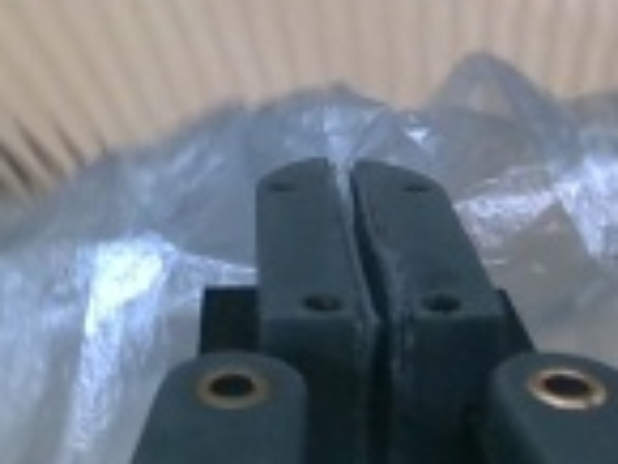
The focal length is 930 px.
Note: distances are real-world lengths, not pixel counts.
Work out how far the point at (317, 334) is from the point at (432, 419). Somewhere around 0.5 inches.
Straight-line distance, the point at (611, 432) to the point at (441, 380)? Roughly 0.6 inches.
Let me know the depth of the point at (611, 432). Roughly 2.7 inches from the viewpoint.
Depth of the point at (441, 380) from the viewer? The depth is 3.1 inches.
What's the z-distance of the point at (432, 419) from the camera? Around 3.2 inches.
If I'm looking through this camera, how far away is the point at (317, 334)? Maybe 3.2 inches.
